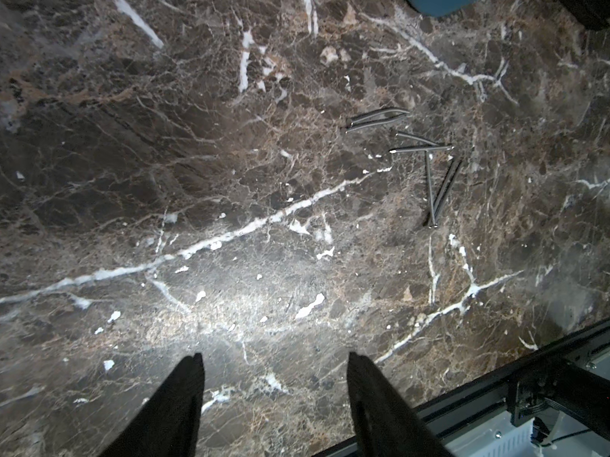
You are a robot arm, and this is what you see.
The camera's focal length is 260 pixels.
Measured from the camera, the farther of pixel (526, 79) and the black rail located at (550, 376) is the black rail located at (550, 376).
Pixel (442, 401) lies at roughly 13 in from the camera.
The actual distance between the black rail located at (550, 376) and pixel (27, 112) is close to 25 in.
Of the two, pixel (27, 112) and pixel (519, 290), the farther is pixel (519, 290).
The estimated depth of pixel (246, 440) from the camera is 8 in.
